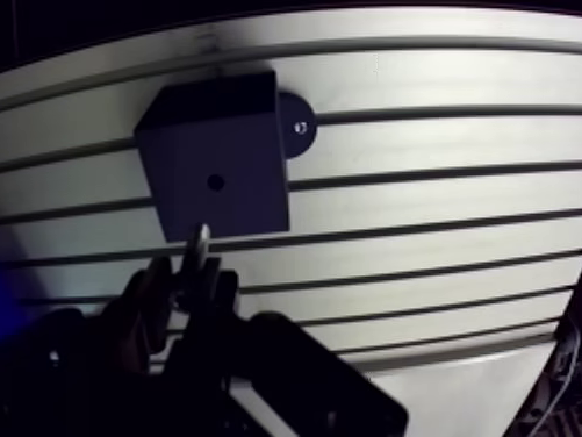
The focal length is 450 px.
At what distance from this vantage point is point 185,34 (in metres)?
0.252

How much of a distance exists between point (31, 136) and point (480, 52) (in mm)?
320

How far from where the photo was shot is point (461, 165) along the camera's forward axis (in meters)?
0.313

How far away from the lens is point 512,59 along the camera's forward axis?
0.265m

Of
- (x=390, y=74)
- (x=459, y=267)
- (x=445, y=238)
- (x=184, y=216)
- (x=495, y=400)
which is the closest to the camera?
(x=184, y=216)

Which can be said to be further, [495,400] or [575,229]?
[495,400]

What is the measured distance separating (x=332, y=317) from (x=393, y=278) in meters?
0.068

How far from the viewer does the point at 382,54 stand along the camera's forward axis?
264 millimetres

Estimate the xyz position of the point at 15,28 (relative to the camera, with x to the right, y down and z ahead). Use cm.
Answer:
(-81.6, -58.1, 106.0)

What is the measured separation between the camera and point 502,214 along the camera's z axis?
0.341 meters

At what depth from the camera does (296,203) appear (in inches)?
12.98

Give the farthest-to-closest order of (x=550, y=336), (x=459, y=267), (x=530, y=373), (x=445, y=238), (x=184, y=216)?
(x=530, y=373)
(x=550, y=336)
(x=459, y=267)
(x=445, y=238)
(x=184, y=216)

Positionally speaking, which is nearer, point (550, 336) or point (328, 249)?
point (328, 249)

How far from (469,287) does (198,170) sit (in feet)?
0.931

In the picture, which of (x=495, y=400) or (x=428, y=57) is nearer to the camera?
(x=428, y=57)

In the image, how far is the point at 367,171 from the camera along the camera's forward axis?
31.5 centimetres

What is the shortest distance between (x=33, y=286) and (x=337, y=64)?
338 millimetres

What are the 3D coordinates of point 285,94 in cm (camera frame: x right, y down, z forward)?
(-0.3, -7.9, 27.6)

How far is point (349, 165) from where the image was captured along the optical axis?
1.025ft

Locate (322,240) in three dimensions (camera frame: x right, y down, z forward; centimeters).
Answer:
(2.5, 1.7, 35.4)

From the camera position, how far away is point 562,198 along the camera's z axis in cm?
33.3

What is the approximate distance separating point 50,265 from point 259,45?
0.872 feet

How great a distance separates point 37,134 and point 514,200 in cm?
37.4
